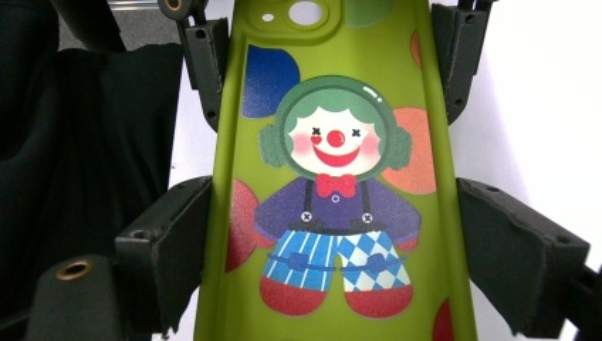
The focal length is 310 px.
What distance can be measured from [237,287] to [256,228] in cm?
1.5

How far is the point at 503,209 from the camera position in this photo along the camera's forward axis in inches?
2.66

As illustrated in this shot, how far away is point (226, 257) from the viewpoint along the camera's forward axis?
7.9 centimetres

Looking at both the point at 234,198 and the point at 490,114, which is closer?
the point at 234,198

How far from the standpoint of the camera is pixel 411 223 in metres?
0.08

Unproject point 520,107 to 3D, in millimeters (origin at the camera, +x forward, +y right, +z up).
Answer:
(193, 139, 40)

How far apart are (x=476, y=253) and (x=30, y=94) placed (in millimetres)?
276

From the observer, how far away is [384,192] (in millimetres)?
84

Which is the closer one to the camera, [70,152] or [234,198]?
[234,198]

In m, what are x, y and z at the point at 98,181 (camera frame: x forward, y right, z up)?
(0.231, -0.152, -0.007)

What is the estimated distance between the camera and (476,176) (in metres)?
0.18

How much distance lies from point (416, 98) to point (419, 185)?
0.089 ft

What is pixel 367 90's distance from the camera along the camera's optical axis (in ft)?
0.31

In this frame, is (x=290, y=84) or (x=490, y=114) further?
(x=490, y=114)

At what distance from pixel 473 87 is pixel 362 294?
178mm

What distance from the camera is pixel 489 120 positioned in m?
0.19

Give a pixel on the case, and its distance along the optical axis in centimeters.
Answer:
(334,176), 8.6 centimeters

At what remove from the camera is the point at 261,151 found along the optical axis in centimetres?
8.8
